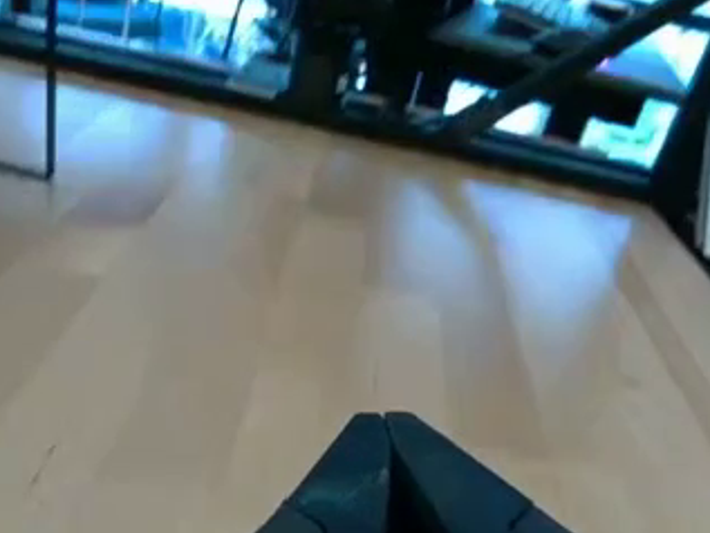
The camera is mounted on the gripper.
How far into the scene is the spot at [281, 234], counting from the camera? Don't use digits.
Four hundred seventy-five millimetres
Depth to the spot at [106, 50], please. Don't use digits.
Seven hundred fifteen millimetres
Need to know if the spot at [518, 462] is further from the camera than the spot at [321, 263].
No
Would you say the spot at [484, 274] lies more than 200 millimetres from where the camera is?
Yes
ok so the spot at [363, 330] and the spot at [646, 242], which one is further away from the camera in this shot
The spot at [646, 242]
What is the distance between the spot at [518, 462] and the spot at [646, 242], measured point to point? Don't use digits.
Three hundred sixty-two millimetres
